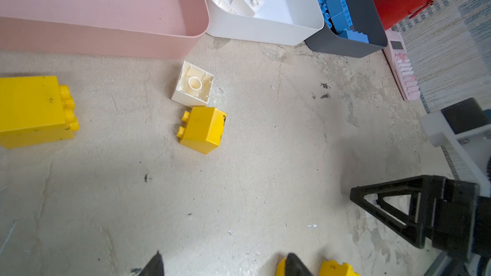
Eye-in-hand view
(1) Pushing the cream white lego at (194, 83) in a straight line until it touches the yellow brick at (24, 106): which way does the cream white lego at (194, 83) travel in the camera's view, left or right?
A: left
B: right
Solution: A: left
(2) Suppose the cream white lego at (194, 83) leans over sideways onto the yellow brick at (24, 106). Which side of the cream white lego at (194, 83) should be propped, right or left, camera's view?
A: left
B: right
Solution: A: left
